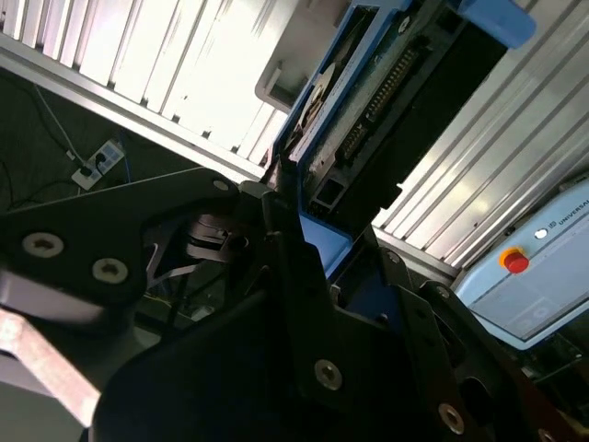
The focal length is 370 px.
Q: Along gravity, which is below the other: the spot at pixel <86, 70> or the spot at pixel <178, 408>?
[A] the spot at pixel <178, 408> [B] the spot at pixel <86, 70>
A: [B]
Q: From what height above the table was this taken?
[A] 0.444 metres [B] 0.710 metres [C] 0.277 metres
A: [A]
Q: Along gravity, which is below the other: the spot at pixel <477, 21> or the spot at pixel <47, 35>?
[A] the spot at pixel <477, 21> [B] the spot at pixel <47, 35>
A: [B]
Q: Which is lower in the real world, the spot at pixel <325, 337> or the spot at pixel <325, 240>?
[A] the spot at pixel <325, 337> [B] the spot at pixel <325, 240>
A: [B]
